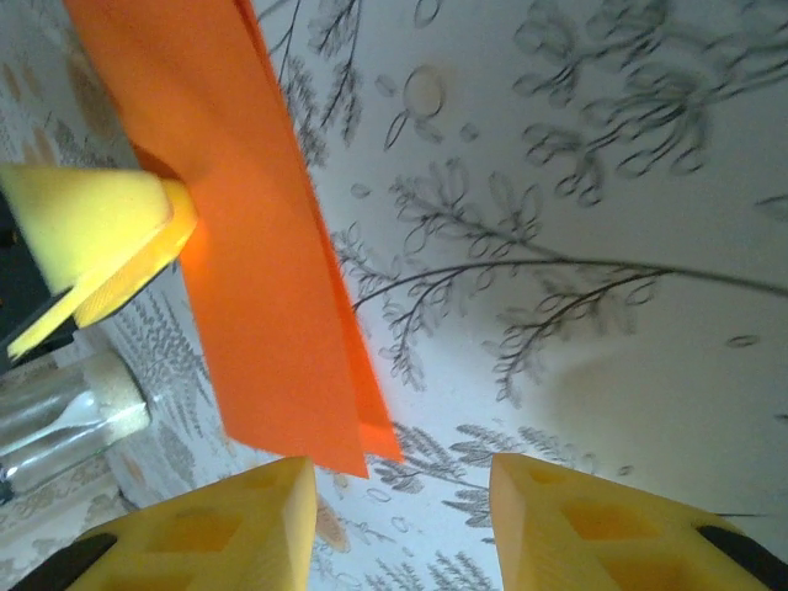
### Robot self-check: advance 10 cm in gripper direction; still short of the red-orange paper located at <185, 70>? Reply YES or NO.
NO

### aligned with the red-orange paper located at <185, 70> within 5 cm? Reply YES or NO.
NO

